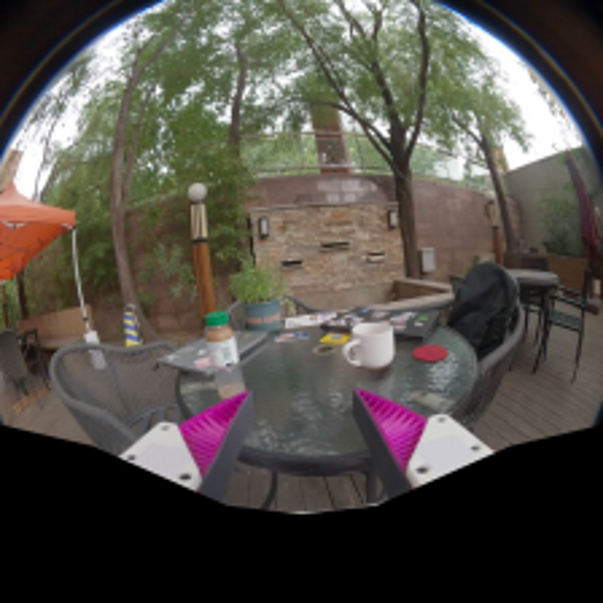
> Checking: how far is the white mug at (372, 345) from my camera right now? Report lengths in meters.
about 0.446 meters
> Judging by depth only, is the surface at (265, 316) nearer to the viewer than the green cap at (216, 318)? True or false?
false
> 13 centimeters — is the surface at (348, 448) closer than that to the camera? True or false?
false
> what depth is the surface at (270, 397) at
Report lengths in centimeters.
about 41.2 centimeters
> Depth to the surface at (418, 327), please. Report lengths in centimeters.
about 62.8 centimeters
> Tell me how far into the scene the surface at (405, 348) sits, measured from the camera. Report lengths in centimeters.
about 54.7 centimeters
